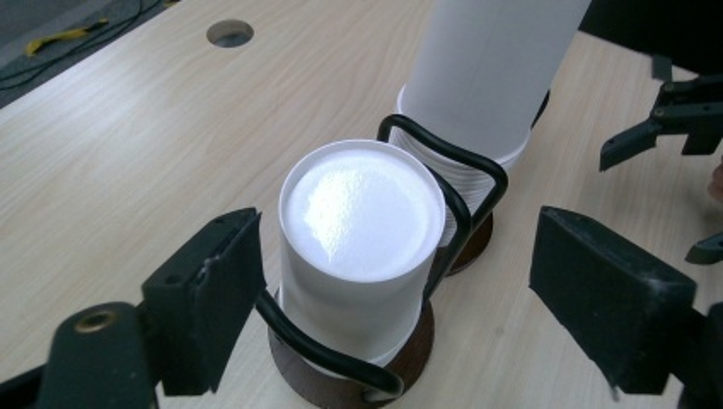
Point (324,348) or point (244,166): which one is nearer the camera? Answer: I'd say point (324,348).
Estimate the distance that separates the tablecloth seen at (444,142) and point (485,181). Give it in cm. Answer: No tablecloth in view, so I can't say.
